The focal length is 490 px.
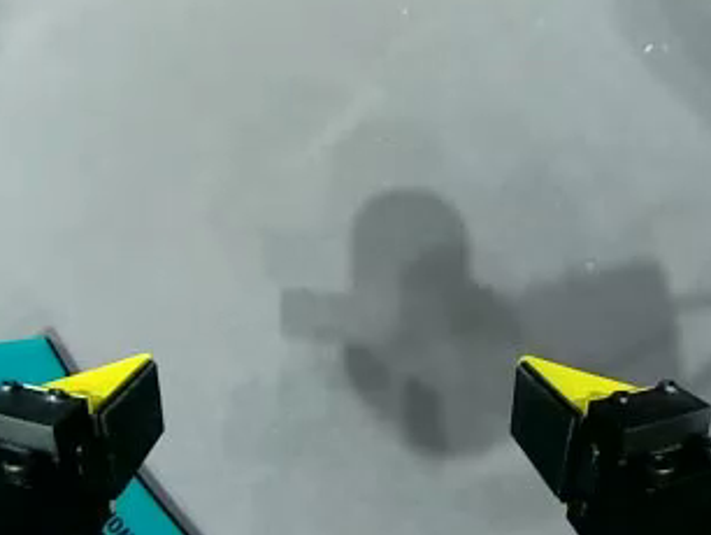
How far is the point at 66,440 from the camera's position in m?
0.066

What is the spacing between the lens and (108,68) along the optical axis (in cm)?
30.9

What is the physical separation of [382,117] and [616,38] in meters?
0.192

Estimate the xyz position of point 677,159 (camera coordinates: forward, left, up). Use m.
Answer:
(0.296, -0.235, 0.070)

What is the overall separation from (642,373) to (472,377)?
0.124 meters

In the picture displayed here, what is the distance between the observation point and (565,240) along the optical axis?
0.298 meters

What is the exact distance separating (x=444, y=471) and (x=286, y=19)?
0.320m

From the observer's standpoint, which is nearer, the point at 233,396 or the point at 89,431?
the point at 89,431

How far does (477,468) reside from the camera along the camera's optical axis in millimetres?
297

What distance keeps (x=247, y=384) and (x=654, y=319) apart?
0.901 ft

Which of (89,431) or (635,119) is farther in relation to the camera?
(635,119)

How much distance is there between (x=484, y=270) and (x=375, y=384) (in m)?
0.097

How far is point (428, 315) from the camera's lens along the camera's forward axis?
300 millimetres

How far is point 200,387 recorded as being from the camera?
0.992ft

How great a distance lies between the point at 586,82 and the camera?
29.9 centimetres

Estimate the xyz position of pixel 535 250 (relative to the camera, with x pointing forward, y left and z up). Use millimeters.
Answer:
(299, -114, 9)

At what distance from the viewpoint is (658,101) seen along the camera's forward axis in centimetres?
29.7

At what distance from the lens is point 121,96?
12.12 inches

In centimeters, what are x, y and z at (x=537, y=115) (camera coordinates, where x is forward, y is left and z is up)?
(30.0, -12.2, 9.8)

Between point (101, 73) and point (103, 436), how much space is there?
0.320 meters
